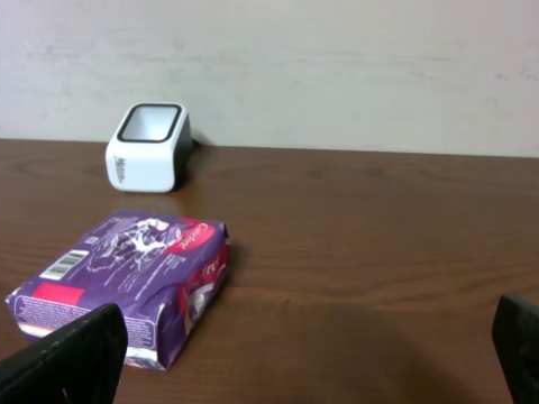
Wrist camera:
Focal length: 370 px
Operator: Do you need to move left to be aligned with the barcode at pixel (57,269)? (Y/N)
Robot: Y.
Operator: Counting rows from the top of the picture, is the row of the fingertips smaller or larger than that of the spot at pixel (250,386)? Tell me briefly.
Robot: The row number is smaller for the fingertips.
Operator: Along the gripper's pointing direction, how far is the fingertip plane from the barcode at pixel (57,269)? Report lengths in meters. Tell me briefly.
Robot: 0.149 m more.
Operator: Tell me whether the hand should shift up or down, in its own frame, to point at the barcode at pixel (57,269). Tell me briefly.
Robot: Move the gripper down.
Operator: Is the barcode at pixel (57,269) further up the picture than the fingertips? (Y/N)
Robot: Y.
